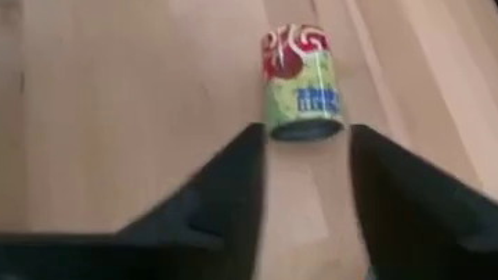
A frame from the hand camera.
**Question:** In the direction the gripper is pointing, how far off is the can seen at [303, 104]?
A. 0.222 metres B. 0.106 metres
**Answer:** A

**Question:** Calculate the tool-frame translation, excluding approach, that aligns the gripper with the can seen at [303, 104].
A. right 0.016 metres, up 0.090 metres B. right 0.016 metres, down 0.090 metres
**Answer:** B

